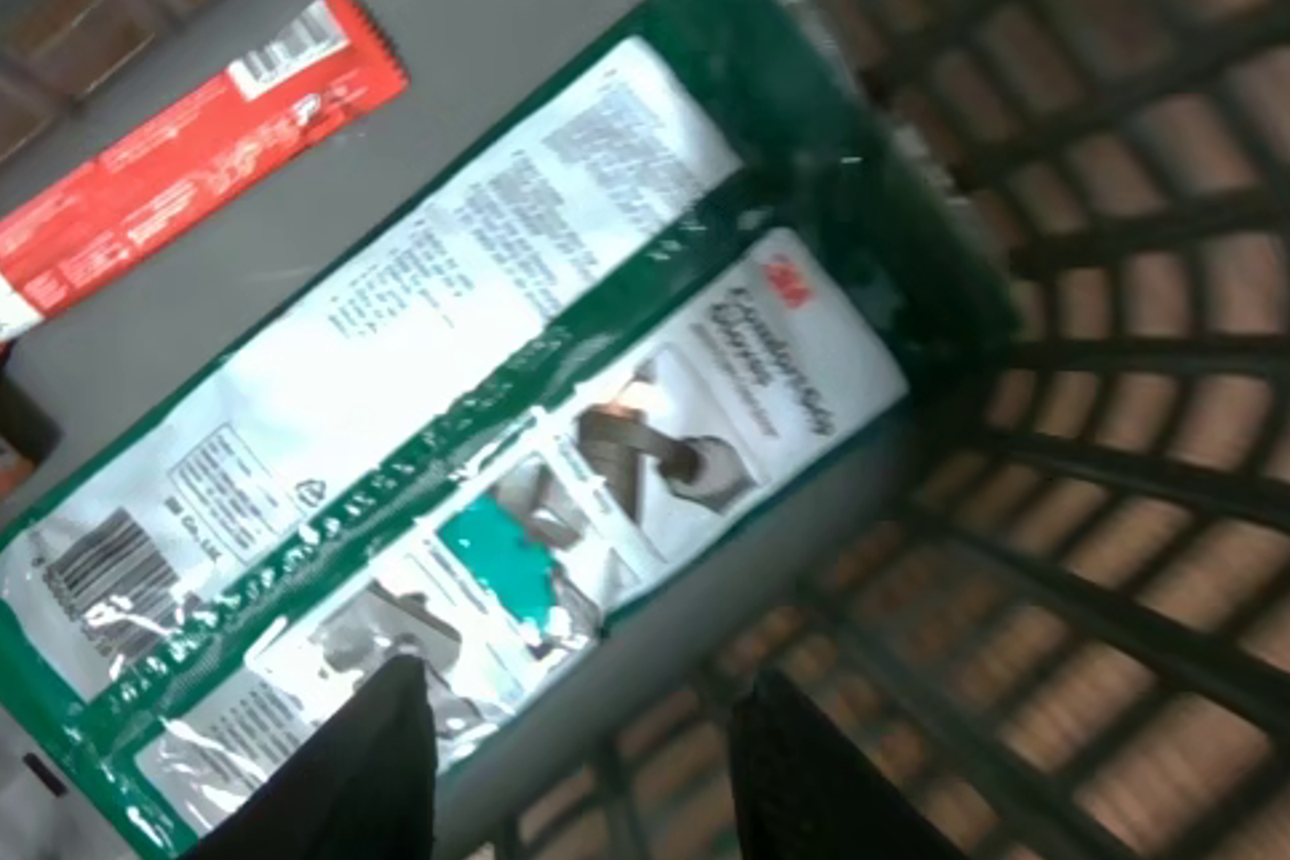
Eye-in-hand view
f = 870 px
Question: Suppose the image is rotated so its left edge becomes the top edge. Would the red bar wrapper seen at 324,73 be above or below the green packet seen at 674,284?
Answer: above

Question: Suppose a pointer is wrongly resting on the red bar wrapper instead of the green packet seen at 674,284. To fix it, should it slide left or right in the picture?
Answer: right

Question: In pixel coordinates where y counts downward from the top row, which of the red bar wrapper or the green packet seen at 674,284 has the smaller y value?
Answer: the red bar wrapper

